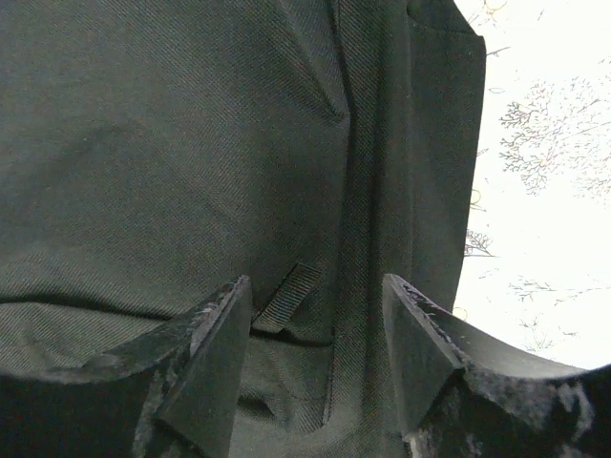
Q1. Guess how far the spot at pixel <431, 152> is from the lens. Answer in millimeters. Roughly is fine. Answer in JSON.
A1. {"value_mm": 187}

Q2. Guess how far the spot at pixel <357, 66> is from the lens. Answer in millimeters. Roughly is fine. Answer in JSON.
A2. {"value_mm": 154}

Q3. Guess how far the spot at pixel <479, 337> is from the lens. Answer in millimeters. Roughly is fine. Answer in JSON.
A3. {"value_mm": 87}

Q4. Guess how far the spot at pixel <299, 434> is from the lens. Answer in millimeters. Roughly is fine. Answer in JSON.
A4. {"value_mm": 170}

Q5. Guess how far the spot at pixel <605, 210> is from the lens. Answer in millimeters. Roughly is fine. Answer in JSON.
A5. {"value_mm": 202}

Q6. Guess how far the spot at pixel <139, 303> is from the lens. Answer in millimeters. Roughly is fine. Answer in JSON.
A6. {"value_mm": 167}

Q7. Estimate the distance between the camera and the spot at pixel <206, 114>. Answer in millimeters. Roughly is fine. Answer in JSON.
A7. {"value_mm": 157}

